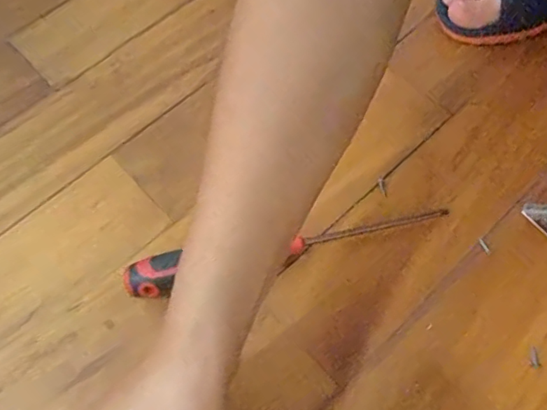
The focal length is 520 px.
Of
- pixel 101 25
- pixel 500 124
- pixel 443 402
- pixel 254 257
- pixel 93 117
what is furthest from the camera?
pixel 101 25

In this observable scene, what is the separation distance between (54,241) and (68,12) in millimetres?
242

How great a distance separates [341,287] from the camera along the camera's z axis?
37.9 centimetres

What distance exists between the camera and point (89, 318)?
395mm

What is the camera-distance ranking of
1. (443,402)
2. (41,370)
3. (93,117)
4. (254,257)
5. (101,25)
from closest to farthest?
1. (254,257)
2. (443,402)
3. (41,370)
4. (93,117)
5. (101,25)

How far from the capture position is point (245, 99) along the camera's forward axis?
232mm

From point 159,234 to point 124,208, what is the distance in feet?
0.126

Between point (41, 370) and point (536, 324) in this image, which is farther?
point (41, 370)

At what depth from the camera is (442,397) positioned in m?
0.339

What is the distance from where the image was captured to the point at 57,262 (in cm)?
41.9

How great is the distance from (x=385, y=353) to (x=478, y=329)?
0.068 meters

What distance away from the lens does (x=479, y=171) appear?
409 millimetres

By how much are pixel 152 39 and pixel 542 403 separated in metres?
0.451

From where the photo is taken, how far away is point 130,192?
0.438 metres

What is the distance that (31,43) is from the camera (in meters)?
0.519

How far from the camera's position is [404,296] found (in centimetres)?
37.3

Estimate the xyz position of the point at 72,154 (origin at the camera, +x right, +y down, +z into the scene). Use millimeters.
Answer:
(-166, -42, 460)

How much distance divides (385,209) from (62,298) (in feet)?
0.827

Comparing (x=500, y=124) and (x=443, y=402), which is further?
(x=500, y=124)

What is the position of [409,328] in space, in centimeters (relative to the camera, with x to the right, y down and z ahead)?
(9.9, 8.9, 36.3)

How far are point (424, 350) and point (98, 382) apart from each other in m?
0.228

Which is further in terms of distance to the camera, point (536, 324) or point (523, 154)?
point (523, 154)

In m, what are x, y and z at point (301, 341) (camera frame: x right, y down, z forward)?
(0.021, 0.097, 0.366)
